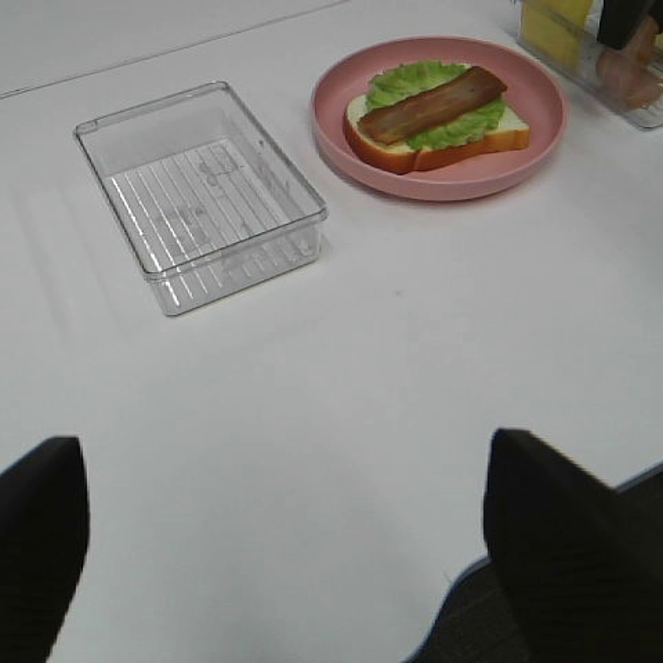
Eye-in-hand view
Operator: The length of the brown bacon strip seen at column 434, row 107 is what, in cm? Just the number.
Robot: 12.1
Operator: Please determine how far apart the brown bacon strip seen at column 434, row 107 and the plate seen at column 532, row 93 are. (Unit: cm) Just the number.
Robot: 10.1
